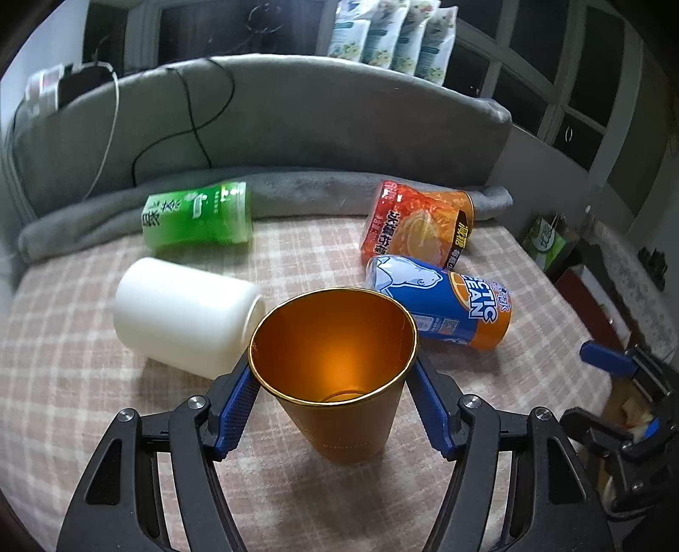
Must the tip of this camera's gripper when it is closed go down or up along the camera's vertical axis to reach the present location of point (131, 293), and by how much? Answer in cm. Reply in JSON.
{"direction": "up", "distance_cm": 2.8}

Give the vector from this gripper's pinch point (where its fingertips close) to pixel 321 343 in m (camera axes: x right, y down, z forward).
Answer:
(-0.007, -0.003, 0.003)

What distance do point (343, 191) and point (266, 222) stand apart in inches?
3.99

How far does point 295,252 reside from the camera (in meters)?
0.274

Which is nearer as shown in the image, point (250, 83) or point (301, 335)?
point (301, 335)

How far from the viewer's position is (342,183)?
0.306 meters

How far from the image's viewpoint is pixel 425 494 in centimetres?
12.8

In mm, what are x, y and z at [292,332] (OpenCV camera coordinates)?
(-20, 24, 122)

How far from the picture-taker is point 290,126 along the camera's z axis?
0.273 metres

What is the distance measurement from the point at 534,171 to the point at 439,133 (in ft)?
1.019

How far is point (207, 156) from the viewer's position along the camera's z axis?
266mm

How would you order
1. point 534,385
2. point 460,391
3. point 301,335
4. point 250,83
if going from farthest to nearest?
1. point 250,83
2. point 534,385
3. point 301,335
4. point 460,391

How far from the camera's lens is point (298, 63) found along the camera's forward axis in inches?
8.52

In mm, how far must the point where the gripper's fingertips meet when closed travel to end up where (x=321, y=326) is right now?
15

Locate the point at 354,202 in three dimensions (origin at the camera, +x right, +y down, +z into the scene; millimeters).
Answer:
(25, -102, 322)

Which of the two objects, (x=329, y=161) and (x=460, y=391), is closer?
(x=460, y=391)

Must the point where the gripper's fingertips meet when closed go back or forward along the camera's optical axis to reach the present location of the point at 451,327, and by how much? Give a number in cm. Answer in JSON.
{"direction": "forward", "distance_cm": 5.4}

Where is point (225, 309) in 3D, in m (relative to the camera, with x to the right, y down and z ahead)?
(-0.060, 0.015, 0.136)

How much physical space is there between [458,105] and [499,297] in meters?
0.299

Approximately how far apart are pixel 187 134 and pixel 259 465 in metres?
0.333

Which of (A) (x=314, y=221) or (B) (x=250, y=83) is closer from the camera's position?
(B) (x=250, y=83)

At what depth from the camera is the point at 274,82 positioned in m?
0.225

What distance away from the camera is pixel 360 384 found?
0.485 ft

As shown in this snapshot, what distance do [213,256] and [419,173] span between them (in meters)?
0.323

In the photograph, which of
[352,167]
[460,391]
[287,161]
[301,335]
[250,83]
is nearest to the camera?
[460,391]

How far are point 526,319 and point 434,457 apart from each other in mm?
211

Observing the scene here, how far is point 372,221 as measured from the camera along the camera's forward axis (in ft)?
0.753
